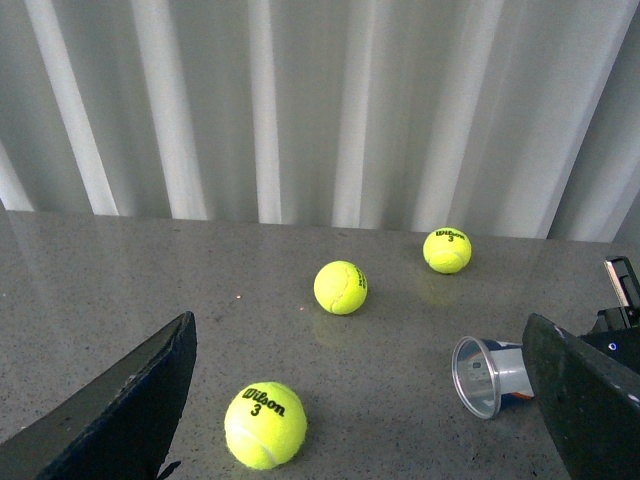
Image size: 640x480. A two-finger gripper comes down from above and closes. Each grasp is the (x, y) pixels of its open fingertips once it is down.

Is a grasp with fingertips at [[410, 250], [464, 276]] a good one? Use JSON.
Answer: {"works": false, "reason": "misses"}

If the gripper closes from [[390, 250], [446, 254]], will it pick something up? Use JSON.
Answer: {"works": false, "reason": "finger_hits_object"}

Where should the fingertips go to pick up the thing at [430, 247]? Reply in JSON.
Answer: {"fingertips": [[421, 253], [473, 251]]}

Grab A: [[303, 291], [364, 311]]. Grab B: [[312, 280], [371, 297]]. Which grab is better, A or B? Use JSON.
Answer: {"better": "B", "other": "slips"}

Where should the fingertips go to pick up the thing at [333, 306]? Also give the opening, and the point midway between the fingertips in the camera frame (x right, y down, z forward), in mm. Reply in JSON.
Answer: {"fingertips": [[309, 282], [373, 295]], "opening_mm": 83, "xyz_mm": [27, 54, 506]}

